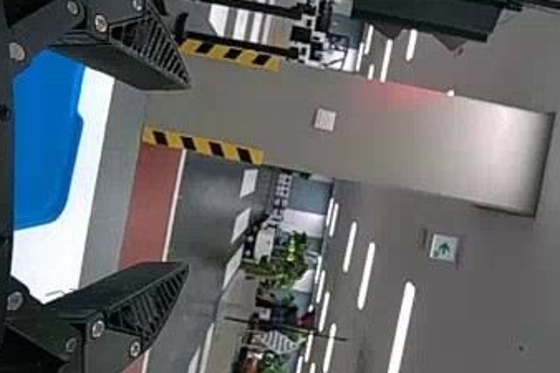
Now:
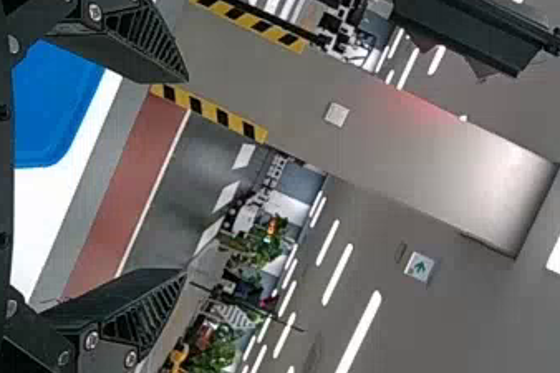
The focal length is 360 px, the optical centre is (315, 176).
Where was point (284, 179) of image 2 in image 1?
[293, 196]
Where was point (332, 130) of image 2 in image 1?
[324, 135]
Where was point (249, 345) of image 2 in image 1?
[297, 367]
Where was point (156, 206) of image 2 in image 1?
[175, 250]
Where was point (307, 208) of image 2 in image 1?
[322, 218]
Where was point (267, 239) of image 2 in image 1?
[290, 257]
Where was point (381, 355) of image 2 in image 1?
[428, 344]
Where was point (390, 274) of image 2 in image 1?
[417, 262]
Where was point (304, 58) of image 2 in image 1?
[281, 74]
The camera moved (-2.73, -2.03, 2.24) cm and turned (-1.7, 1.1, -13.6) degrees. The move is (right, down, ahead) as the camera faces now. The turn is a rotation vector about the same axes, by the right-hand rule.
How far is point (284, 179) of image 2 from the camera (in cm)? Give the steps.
Same point in image 1: (293, 196)
Lens distortion: small
With the camera's turn undone = (293, 196) rotated by (1.7, -1.1, 13.6) degrees = (283, 179)
Parallax in x = 283 - 284 = -1 px, too small to triangulate
Estimated depth ~ 1533.8 cm
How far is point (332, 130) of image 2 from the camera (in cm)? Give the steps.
Same point in image 1: (324, 135)
Lens distortion: small
With the camera's turn undone = (324, 135) rotated by (1.7, -1.1, 13.6) degrees = (328, 127)
Parallax in x = 328 - 332 = -4 px, too small to triangulate
Estimated depth ~ 233.4 cm
